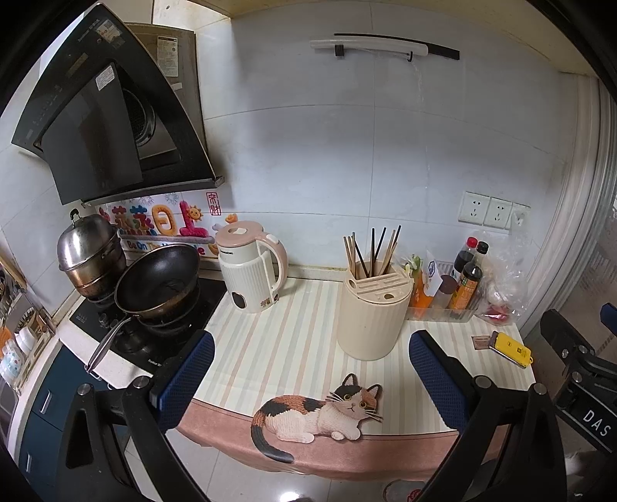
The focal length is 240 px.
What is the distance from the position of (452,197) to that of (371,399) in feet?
1.803

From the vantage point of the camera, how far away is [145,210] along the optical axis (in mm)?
740

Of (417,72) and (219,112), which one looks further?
(219,112)

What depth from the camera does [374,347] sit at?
0.498 m

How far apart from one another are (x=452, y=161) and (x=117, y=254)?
1136 mm

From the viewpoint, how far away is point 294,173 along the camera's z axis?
0.587 metres

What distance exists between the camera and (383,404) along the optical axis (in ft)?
1.454

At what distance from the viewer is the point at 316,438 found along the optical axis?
15.38 inches

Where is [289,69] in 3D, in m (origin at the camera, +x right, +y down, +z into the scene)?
(-0.052, -0.453, 0.412)

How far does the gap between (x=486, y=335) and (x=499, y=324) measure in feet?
0.227

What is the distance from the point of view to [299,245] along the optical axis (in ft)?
2.393

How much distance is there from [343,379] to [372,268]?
266mm

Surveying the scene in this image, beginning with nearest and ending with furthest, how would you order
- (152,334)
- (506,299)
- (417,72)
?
1. (417,72)
2. (506,299)
3. (152,334)

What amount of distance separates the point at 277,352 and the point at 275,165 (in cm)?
48.3

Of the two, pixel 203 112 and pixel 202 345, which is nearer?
pixel 202 345

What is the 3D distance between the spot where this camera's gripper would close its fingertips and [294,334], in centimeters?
51.0

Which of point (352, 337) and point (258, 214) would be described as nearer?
point (352, 337)

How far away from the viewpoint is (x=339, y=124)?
1.604ft

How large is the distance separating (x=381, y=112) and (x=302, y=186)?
0.927ft

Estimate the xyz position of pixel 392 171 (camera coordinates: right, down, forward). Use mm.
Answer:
(204, -231, 537)

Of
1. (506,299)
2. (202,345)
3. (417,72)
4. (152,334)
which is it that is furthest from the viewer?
(152,334)

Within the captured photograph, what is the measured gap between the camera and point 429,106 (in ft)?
1.353

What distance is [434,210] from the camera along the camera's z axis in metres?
0.578

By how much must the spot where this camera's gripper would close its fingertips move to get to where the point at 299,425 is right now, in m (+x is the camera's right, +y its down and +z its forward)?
(-0.026, 0.307, 0.285)

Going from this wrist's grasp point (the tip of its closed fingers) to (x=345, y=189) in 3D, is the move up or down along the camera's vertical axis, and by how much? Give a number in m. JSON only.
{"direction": "up", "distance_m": 0.229}

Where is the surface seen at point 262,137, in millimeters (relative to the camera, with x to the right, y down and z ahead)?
(-126, -323, 534)

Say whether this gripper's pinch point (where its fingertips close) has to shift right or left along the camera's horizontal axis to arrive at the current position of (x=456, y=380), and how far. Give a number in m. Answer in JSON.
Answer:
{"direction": "right", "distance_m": 0.056}
